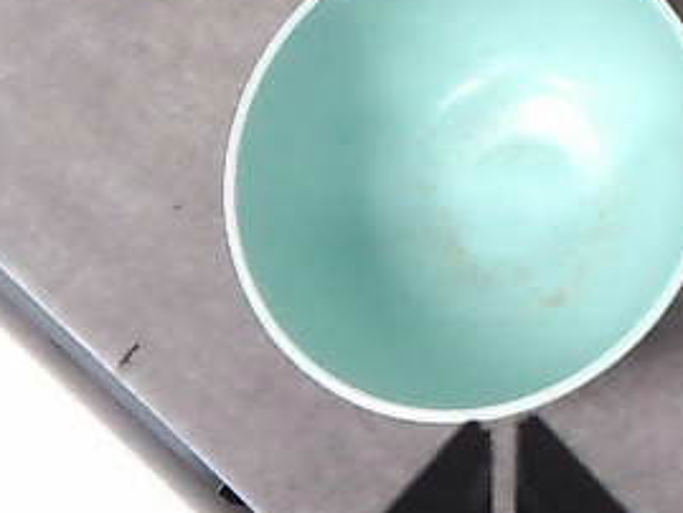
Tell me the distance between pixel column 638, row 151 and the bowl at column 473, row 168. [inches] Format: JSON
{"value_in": 1.9}
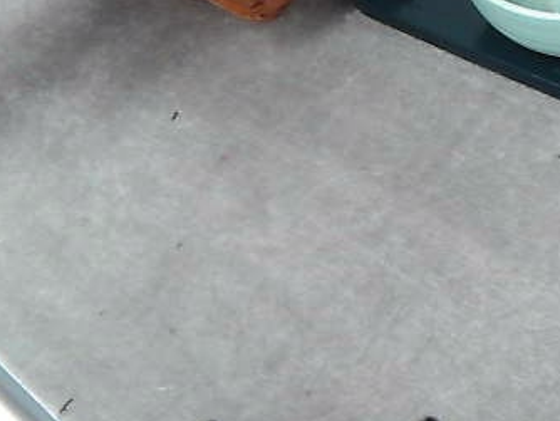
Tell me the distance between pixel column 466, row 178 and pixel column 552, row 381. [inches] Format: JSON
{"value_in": 3.8}
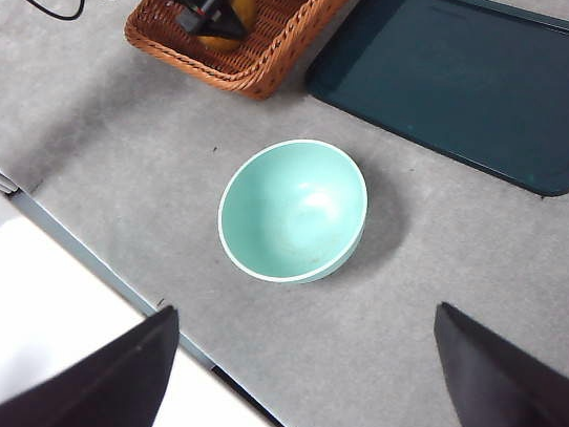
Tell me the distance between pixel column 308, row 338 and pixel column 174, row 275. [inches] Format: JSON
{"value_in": 5.5}
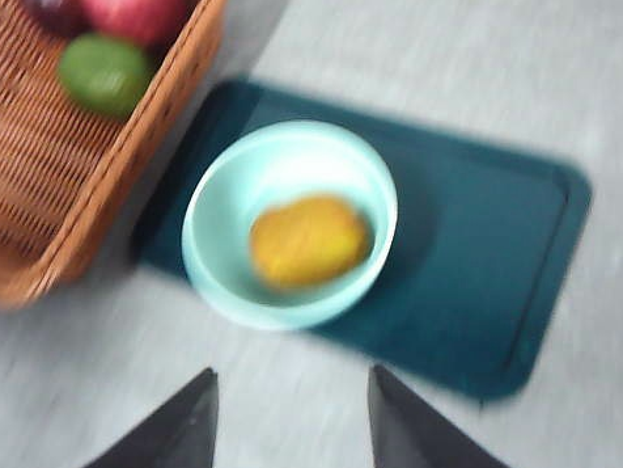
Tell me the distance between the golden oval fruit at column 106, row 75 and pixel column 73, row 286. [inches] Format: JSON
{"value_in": 5.7}
